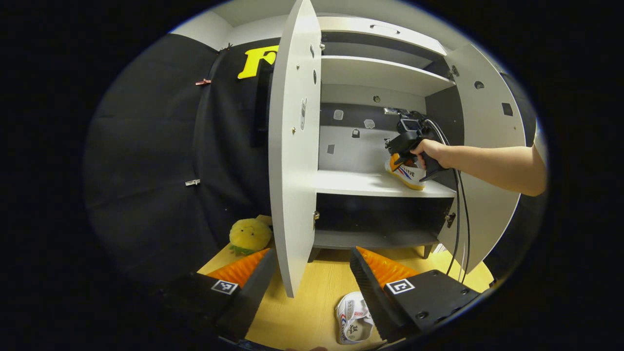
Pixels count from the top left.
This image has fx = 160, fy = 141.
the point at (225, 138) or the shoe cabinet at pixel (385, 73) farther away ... The point at (225, 138).
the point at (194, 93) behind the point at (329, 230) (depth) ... 101 millimetres.
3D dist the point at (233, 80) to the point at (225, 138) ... 414 millimetres.
